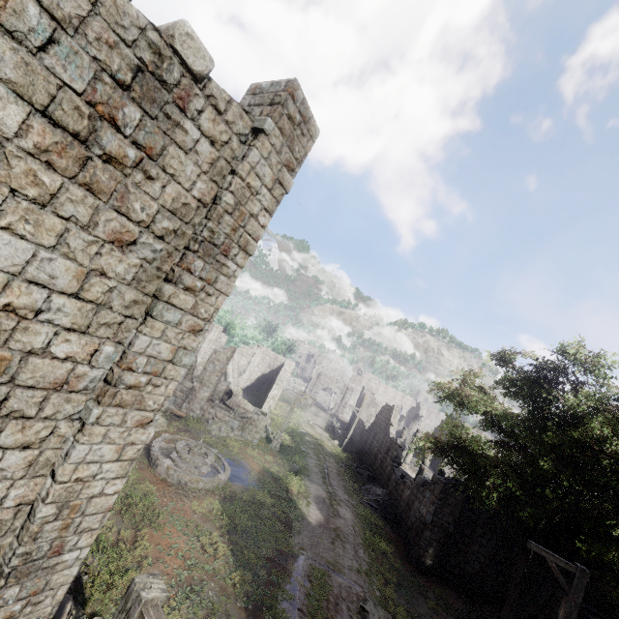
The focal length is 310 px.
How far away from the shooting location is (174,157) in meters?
5.02

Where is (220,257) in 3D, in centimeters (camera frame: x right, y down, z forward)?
(-175, -101, 607)

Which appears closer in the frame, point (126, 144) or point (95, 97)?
point (95, 97)

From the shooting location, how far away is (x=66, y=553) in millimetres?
5430

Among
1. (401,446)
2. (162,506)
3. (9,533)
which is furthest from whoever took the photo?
(401,446)

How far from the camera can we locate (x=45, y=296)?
4305 mm

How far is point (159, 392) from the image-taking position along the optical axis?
19.6 ft

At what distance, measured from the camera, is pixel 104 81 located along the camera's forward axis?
13.2ft

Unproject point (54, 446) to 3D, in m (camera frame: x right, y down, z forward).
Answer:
(-4.12, 2.21, 5.01)

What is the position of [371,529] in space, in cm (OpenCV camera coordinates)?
(367, 1295, 1822)

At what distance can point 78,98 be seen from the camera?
388 centimetres

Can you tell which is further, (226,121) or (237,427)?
(237,427)

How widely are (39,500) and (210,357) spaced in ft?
60.5

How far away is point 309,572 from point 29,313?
13376 millimetres

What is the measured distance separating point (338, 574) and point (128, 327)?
45.0 feet

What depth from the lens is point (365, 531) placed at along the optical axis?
1753 cm

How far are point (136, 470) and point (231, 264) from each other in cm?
1155

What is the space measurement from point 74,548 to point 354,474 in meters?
25.2

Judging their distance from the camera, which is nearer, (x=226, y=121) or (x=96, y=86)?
(x=96, y=86)

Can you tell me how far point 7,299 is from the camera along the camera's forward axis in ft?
13.1

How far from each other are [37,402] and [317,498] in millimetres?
17557

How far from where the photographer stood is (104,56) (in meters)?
3.95

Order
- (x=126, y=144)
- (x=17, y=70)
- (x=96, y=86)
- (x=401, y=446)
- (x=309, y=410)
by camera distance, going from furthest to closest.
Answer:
1. (x=309, y=410)
2. (x=401, y=446)
3. (x=126, y=144)
4. (x=96, y=86)
5. (x=17, y=70)
